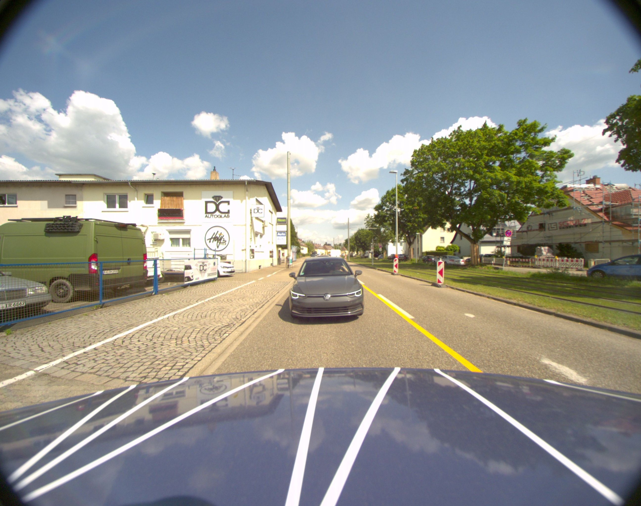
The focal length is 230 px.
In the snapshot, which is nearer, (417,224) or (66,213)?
(66,213)

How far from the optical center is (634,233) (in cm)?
2145

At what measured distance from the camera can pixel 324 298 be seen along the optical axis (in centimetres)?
476

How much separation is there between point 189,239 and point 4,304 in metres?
14.4

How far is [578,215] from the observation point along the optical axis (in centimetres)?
2566

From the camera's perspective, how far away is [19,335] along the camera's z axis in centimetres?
457

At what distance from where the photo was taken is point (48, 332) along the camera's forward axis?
472 centimetres

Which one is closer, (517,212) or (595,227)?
(517,212)

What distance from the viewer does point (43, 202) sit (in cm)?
1792

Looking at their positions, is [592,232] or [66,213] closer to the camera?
[66,213]

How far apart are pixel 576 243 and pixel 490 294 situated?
27.3 meters

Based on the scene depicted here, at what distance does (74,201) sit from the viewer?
58.8ft

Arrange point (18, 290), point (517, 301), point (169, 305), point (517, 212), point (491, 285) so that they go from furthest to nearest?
point (517, 212) > point (491, 285) > point (517, 301) > point (169, 305) > point (18, 290)

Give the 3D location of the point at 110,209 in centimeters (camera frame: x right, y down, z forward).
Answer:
(-1692, -366, 1806)

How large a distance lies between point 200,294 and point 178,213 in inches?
457

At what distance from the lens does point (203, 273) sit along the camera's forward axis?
11.1 m

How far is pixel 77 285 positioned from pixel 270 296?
5195mm

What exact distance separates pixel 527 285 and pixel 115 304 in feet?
58.2

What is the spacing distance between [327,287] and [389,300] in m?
3.28

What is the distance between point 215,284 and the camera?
39.3 feet

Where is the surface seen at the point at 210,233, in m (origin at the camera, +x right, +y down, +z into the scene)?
(-8.83, -1.78, 17.87)

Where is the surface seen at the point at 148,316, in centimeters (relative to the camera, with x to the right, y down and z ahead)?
(-450, 158, 586)

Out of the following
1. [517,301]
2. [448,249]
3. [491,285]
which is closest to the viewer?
[517,301]
